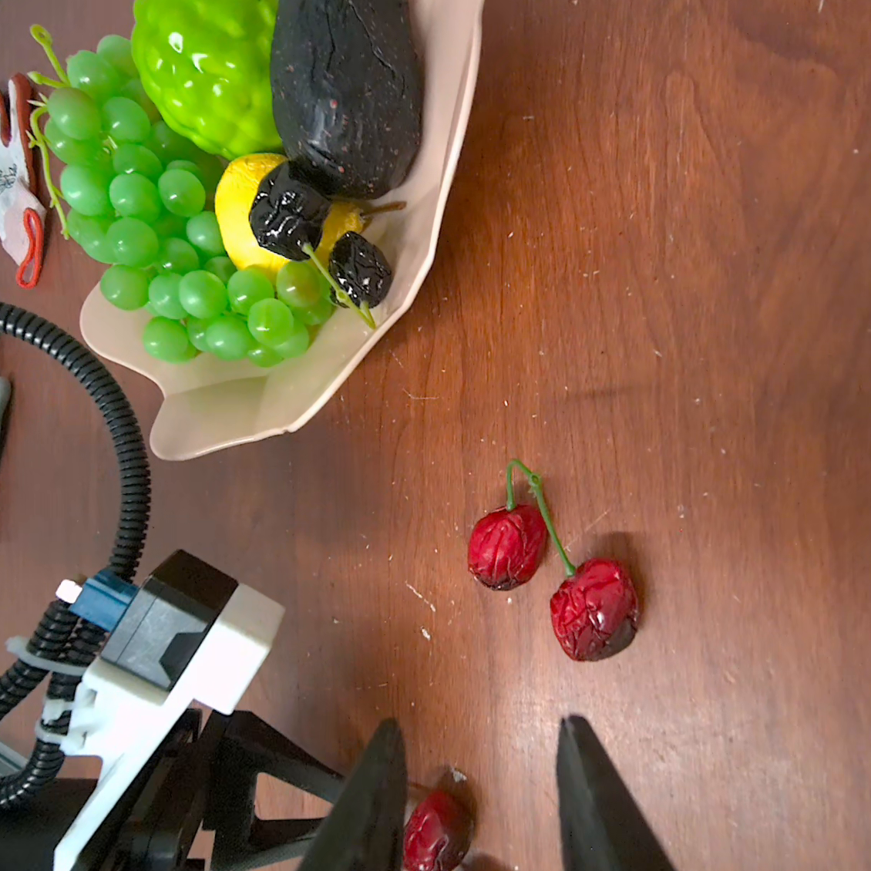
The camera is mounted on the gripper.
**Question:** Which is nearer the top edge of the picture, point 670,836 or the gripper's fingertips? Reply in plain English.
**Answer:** The gripper's fingertips are closer to the top edge than point 670,836.

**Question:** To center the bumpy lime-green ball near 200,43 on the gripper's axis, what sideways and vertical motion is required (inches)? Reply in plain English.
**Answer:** To line the gripper up with the bumpy lime-green ball near 200,43 in its own frame, it should move 4.2 inches to the left and 5.1 inches up.

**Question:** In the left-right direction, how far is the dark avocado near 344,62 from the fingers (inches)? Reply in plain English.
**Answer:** The off-center distance of the dark avocado near 344,62 from the gripper centerline is 1.8 inches to the left.

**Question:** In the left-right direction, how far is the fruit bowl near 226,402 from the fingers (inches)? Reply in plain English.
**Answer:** The off-center distance of the fruit bowl near 226,402 from the gripper centerline is 4.7 inches to the left.

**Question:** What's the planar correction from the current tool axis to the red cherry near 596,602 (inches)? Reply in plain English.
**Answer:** In gripper coordinates, pointing the fingers straight at the red cherry near 596,602 calls for a shift of 1.5 inches to the right and 1.2 inches down.

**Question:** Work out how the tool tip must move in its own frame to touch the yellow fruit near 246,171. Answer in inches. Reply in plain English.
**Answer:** In the gripper's frame, the offset from the fingertips to the yellow fruit near 246,171 is 3.7 inches to the left, 3.5 inches up and 7.1 inches forward.

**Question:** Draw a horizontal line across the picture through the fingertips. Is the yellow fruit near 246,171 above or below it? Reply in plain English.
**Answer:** In the picture, the yellow fruit near 246,171 is above the fingertips.

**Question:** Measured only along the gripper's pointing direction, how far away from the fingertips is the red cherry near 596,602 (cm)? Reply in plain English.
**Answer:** The axial distance from the jaws to the red cherry near 596,602 is 6.9 centimeters.

